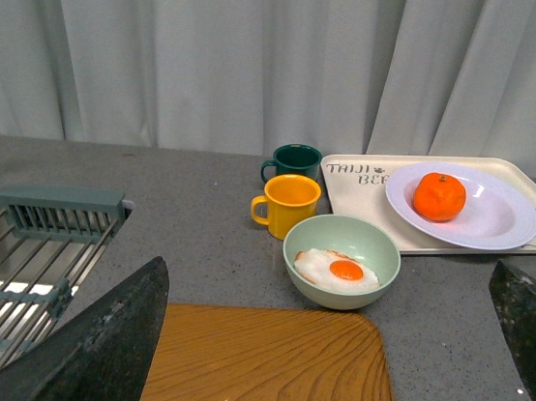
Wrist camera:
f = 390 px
### I'd like to know the width of the orange at (438, 196).
Roughly 74 millimeters.

### distance from camera to the orange at (438, 196)?
Roughly 567 millimeters.

### What's the 3D distance the wooden board at (261, 369) to the plate at (504, 220)?
Roughly 455 millimeters.

